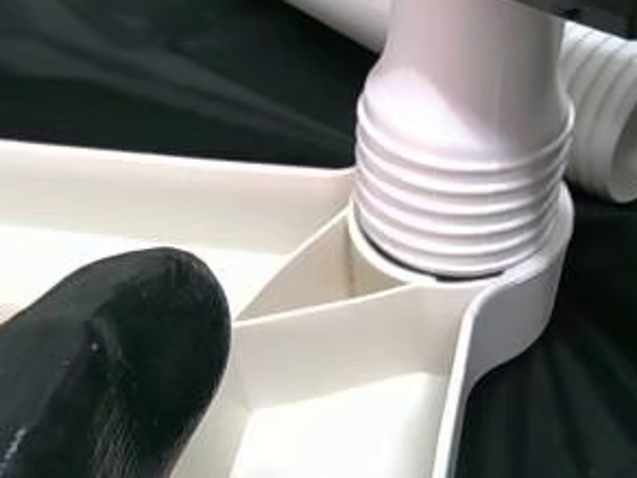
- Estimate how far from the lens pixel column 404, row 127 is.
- approx. 6.2 in
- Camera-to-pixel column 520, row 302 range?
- approx. 6.7 in
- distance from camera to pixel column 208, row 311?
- approx. 3.9 in
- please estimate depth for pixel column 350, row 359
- approx. 6.8 in
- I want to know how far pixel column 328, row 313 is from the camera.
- approx. 6.5 in
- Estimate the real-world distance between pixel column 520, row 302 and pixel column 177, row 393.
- approx. 3.8 in
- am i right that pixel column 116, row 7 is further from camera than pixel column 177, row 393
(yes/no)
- yes
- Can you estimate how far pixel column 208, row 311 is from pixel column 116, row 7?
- approx. 7.6 in
